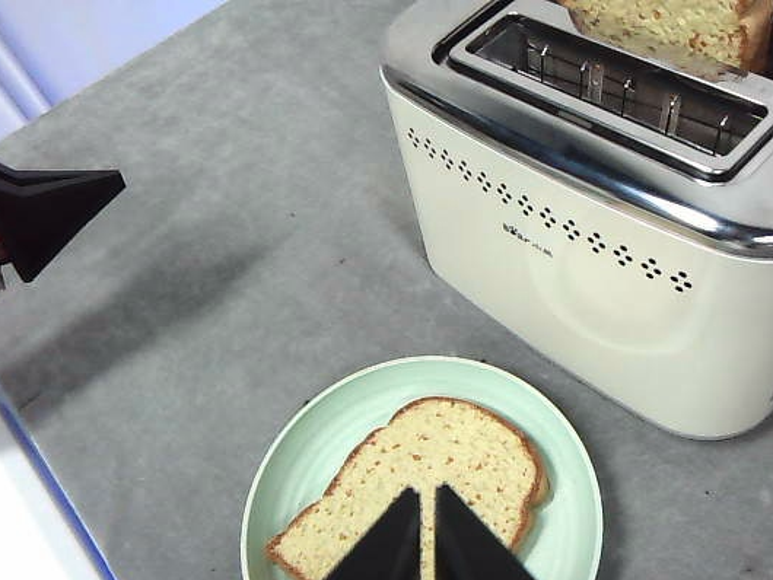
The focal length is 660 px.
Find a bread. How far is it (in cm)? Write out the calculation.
Position in the image: (722, 29)
Opposite edges: (592, 35), (769, 35)
Size in pixels = 769 - 592 = 177 px
True size: about 8.0 cm
Distance = focal length * true size / size in pixels = 660 * 8.0 / 177 = 29.8 cm
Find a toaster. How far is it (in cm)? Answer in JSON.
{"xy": [661, 219], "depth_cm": 25.6}
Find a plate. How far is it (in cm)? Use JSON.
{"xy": [560, 553], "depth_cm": 36.1}
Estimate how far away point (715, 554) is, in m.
0.35
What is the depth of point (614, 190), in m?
0.27
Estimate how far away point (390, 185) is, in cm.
54.9
